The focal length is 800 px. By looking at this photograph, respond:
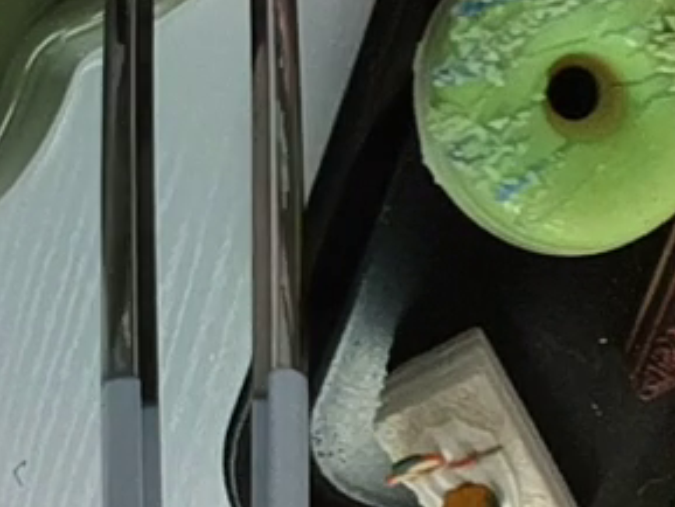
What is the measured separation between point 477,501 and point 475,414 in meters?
0.02

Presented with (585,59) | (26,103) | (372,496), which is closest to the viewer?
(585,59)

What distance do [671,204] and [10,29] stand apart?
0.16 m

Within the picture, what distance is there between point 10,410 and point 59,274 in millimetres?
48

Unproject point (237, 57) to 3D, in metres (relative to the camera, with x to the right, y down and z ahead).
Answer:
(-0.024, -0.048, 0.191)

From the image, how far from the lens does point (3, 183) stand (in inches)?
7.79

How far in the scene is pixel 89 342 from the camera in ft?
0.69

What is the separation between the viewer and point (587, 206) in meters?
0.16

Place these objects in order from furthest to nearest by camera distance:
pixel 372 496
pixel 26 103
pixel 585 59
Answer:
1. pixel 372 496
2. pixel 26 103
3. pixel 585 59

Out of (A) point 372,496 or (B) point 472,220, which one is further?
(A) point 372,496

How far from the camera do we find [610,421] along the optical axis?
198 mm

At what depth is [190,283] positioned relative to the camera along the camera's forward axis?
0.20 meters

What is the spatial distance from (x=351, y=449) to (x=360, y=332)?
0.03 m

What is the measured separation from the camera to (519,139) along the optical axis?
15.4 centimetres

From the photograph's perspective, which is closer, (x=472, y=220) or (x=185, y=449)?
(x=472, y=220)

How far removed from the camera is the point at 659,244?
185mm

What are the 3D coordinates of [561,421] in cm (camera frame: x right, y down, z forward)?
(5.8, 4.3, 19.9)

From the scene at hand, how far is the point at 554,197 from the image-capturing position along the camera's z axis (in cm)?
15.6

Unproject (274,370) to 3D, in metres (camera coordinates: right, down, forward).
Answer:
(-0.006, 0.012, 0.079)

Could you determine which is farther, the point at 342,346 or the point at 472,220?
the point at 342,346

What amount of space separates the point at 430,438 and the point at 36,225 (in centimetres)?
11.8

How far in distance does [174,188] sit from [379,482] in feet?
0.31

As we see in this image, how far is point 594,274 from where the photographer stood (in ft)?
0.62
